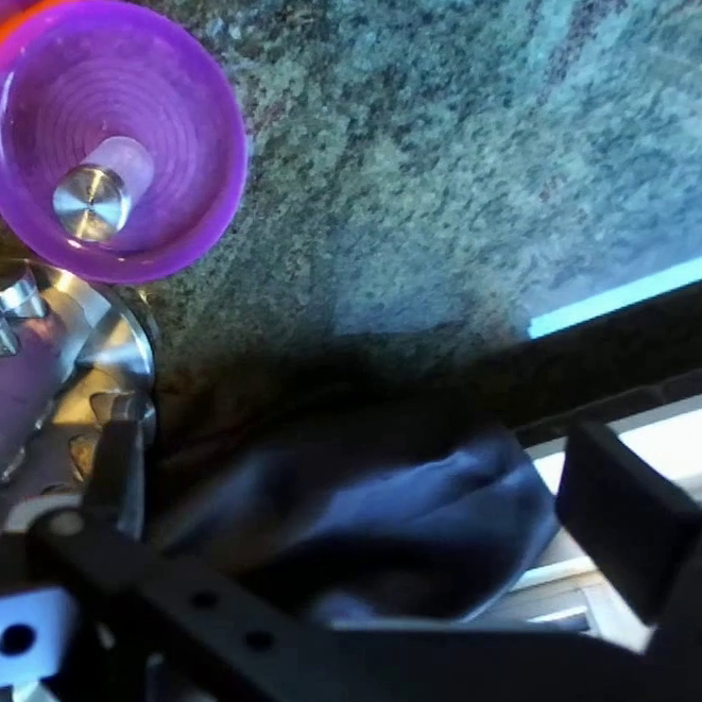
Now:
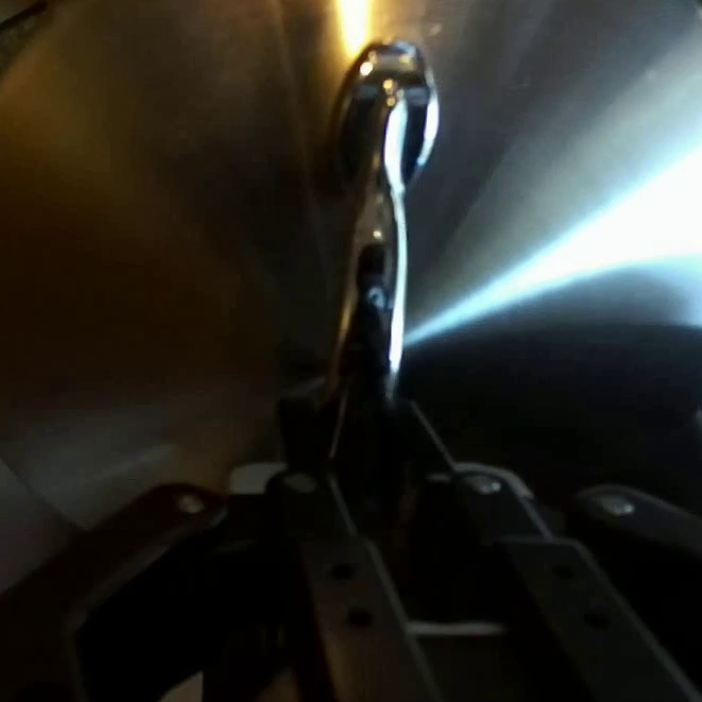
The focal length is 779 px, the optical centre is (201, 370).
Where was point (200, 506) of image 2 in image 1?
on the gripper
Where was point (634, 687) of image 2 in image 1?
on the gripper
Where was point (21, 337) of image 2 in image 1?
out of view
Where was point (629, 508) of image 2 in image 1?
on the gripper
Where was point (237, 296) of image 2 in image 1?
out of view
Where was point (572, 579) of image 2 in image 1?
on the gripper
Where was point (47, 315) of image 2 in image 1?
out of view
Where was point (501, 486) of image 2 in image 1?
on the gripper
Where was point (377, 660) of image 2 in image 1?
on the gripper
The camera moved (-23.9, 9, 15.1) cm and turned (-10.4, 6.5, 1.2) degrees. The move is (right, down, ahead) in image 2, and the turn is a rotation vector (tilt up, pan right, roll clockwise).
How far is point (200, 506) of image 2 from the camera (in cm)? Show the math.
Same point in image 1: it moves with the camera, so can't triangulate
Estimated depth ≈ 11.8 cm
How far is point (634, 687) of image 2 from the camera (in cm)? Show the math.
Same point in image 1: it moves with the camera, so can't triangulate
Estimated depth ≈ 7.5 cm
